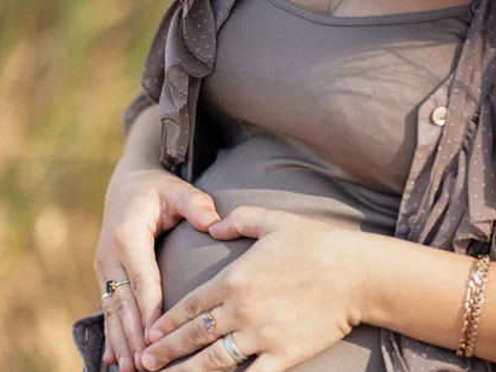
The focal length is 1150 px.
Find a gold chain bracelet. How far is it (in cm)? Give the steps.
Location: (473, 304)
Opposite edges: (465, 356), (482, 255)
Span in the image = sqrt((482 - 465)^2 + (356 - 255)^2) = 102 px
Physical span: about 6.3 cm
Distance from the camera = focal length * physical span / span in the image = 1150 * 6.3 / 102 = 71.0 cm
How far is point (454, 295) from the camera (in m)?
0.703
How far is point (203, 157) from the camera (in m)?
0.908
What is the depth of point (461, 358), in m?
0.721
